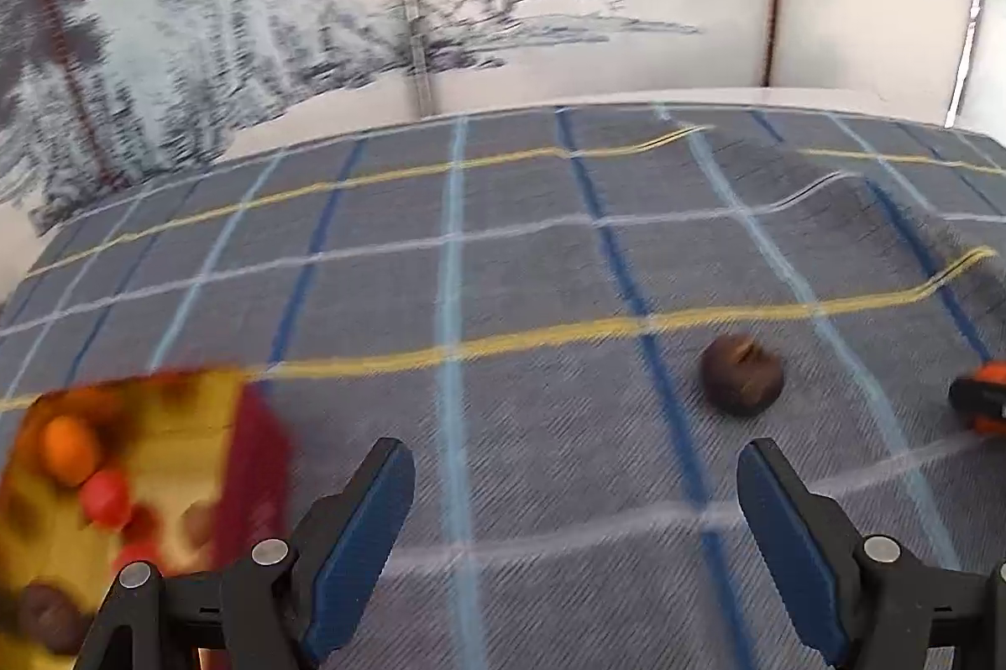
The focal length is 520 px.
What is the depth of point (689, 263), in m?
0.313
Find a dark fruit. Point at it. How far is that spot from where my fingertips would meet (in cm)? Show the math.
Where the fingertips would meet: pixel (575, 442), depth: about 13.1 cm
Dark fruit: pixel (741, 376), depth: about 21.8 cm
Forward = object depth - fingertip depth = 21.8 - 13.1 = 8.7 cm
Right of the fingertips: about 7.3 cm
Down from the fingertips: about -0.5 cm
Distance = sqrt(forward^2 + right^2 + down^2) = sqrt(8.7^2 + 7.3^2 + (-0.5)^2) = 11.4 cm
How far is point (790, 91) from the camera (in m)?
0.589
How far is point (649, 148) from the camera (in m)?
0.430
